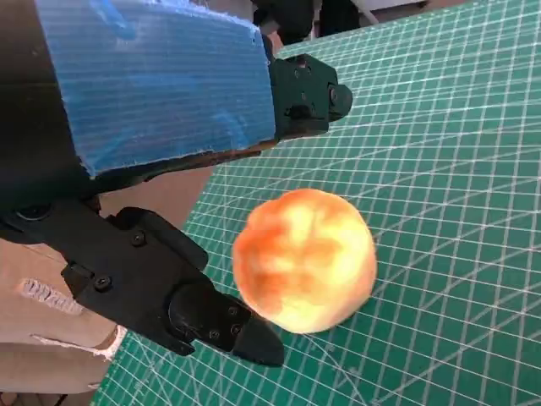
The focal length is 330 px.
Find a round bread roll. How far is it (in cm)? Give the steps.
Position in the image: (305, 253)
Edge pixels: (241, 293), (367, 230)
Size in pixels = sqrt((367 - 241)**2 + (293 - 230)**2) = 141 px
True size ~ 7.1 cm
Distance = focal length * true size / size in pixels = 330 * 7.1 / 141 = 16.6 cm
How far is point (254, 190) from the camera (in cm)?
26.2
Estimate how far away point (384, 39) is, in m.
0.274
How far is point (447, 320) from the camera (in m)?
0.151
